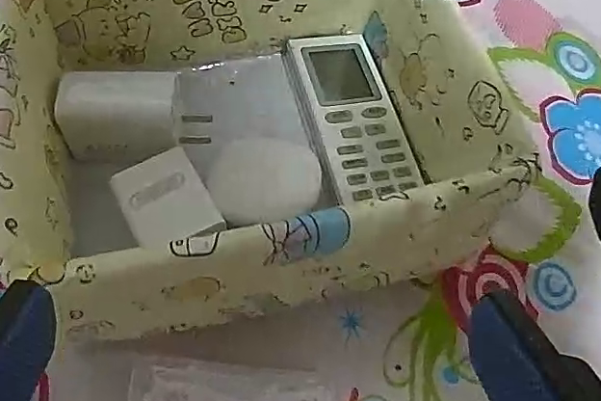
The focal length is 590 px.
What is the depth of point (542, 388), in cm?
7.9
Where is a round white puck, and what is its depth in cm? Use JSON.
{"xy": [263, 177], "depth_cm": 27.7}
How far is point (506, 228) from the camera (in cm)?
29.5
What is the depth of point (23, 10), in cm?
24.8
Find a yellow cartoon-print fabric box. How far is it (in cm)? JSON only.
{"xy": [251, 283], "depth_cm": 20.6}
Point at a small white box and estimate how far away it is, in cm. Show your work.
Pixel: (167, 197)
Opposite edges: (126, 221), (204, 185)
Size in the image = sqrt((204 - 126)**2 + (221 - 185)**2) = 86 px
Physical size ~ 3.9 cm
Distance = focal length * physical size / size in the image = 590 * 3.9 / 86 = 26.8 cm
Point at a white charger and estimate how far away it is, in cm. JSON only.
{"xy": [117, 110], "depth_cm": 26.6}
